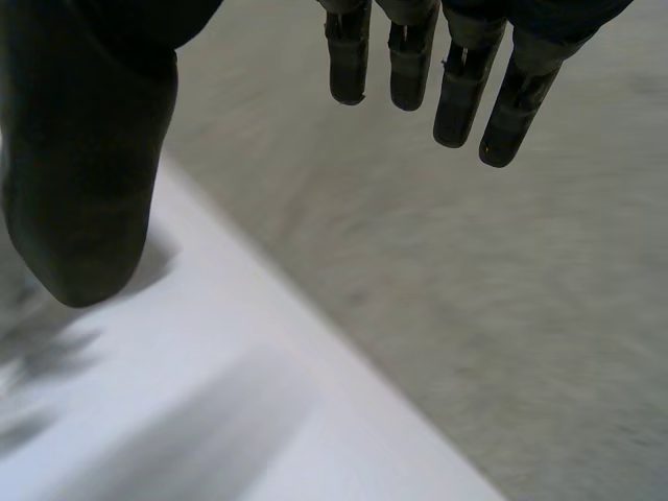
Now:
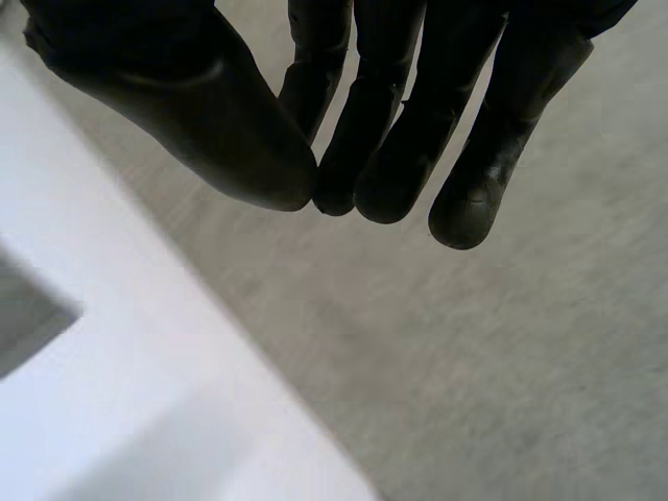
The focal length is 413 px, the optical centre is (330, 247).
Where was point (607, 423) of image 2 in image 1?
out of view
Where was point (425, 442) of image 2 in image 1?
[575, 454]
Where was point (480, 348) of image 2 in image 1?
[636, 342]
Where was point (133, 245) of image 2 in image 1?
[228, 266]
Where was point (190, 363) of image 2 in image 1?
[312, 389]
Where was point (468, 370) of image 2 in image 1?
[622, 368]
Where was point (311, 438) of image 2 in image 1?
[444, 459]
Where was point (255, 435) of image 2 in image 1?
[393, 463]
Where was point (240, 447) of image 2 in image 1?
[383, 479]
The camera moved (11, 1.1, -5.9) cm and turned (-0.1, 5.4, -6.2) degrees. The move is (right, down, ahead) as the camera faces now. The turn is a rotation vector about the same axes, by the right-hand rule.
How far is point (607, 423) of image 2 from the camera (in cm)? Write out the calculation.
Same point in image 1: out of view, so can't triangulate
Estimated depth ≈ 61.8 cm
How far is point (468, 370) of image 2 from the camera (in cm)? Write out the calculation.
Same point in image 1: (622, 368)
Lens distortion: small
Without the rotation = (622, 368) rotated by (0.1, -5.4, 6.2) degrees = (554, 387)
Disparity in x = 554 − 468 = 86 px
Pixels from centre = 554 − 330 = 224 px
Depth = (focal length × move right − pixels from centre × move ahead) / disparity = (413 × 11 − 224 × (-5.9)) / 86 = (4543 − (-1321.6)) / 86 = 5864.6 / 86 = 68.2 cm
